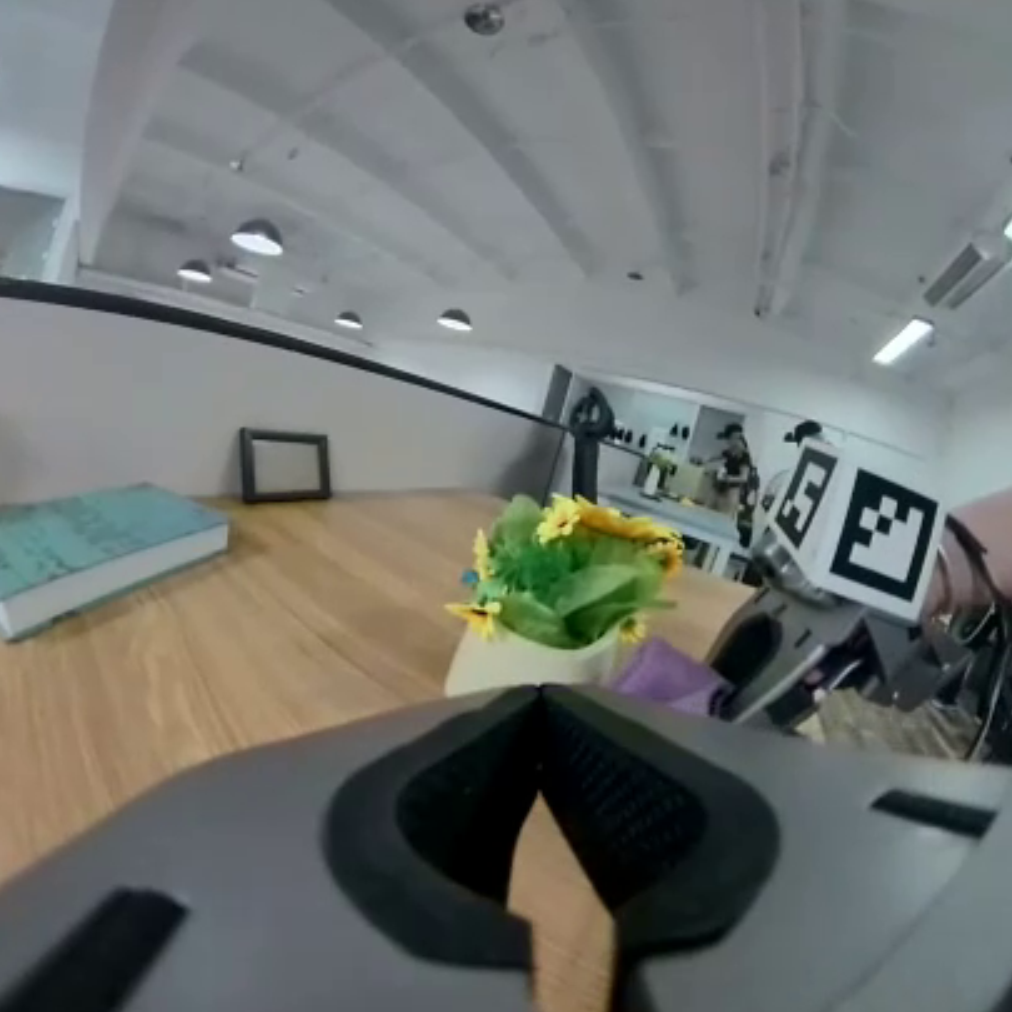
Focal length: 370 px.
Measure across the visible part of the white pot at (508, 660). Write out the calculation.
Real size: about 10.4 cm
Edge pixels: (453, 664), (615, 652)
Size in pixels = sqrt((615 - 453)^2 + (664 - 652)^2) = 162 px
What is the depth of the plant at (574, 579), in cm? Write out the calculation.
Real size: about 13.2 cm
Edge pixels: (475, 550), (667, 606)
Size in pixels = sqrt((667 - 475)^2 + (606 - 550)^2) = 200 px
Distance = focal length * real size / size in pixels = 370 * 13.2 / 200 = 24.4 cm
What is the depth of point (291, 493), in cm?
54.0
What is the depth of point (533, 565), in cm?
22.9
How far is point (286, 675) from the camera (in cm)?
21.3
